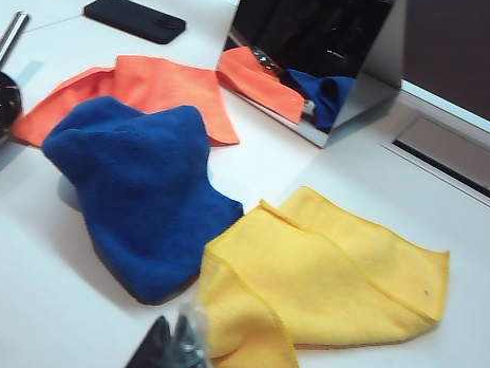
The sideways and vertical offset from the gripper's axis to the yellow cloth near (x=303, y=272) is 3.1in to the right and 9.6in down.
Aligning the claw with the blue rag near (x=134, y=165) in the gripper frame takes 2.9in to the left and 6.6in down.
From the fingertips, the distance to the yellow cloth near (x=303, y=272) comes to 13.9in.
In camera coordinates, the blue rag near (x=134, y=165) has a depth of 17.2in.
